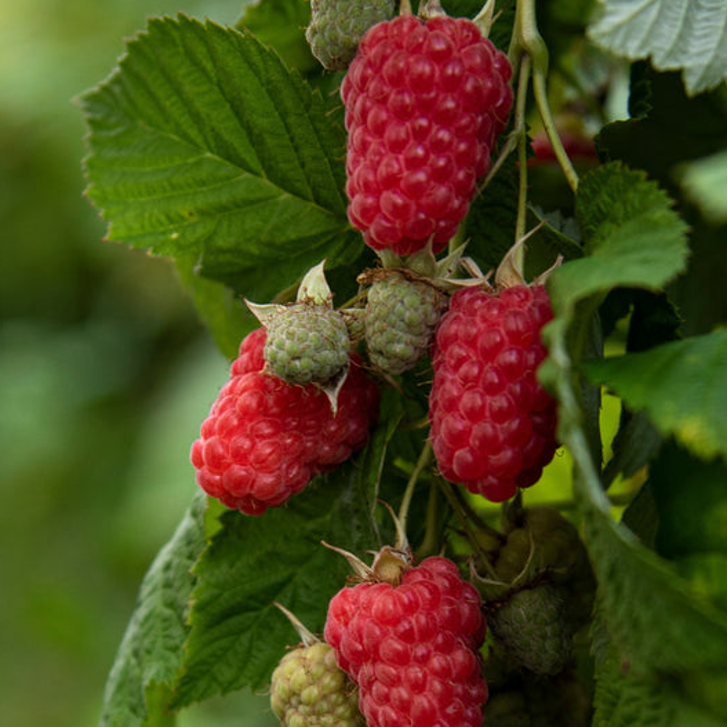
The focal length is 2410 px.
### Check whether the width of the ripe red raspberry at (422, 127) is under 3.5cm.
yes

